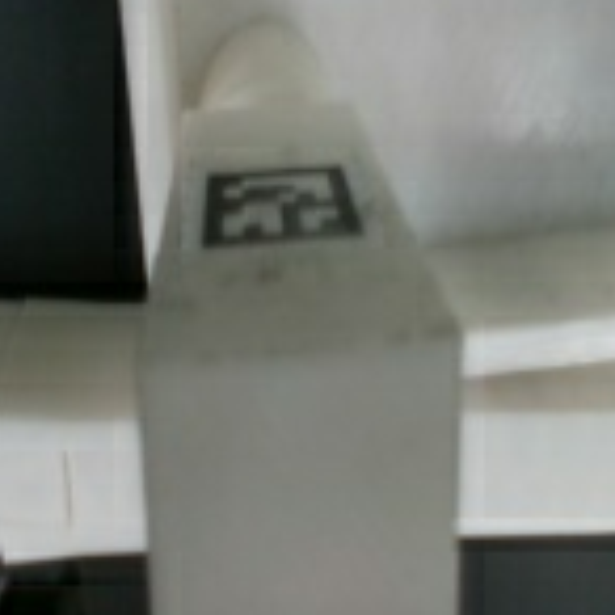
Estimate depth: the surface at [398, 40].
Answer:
Looks like 0.155 meters.
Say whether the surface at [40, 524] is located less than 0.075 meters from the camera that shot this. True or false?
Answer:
false
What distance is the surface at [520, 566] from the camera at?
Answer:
It's about 0.209 meters away.
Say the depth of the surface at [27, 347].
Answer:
Approximately 0.158 meters.
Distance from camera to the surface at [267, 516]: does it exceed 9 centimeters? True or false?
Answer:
false
